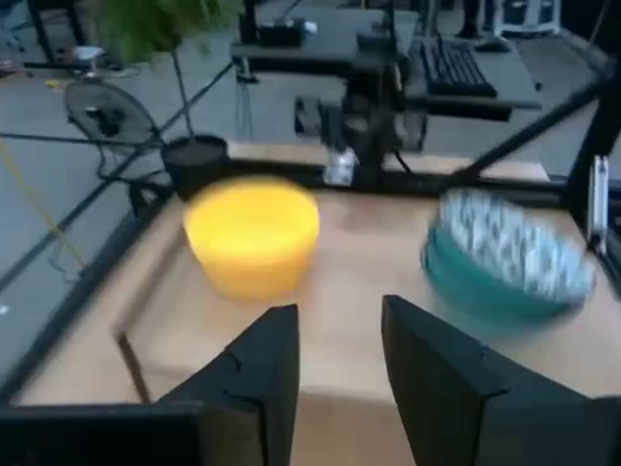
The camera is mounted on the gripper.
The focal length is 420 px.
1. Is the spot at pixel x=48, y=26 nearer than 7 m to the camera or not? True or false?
True
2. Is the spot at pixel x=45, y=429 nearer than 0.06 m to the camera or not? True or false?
True
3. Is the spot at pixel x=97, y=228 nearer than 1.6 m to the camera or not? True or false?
False
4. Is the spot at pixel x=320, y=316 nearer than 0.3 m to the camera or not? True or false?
False
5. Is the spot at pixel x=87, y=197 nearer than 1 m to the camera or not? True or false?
False
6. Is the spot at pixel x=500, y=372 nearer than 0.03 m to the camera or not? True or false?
False
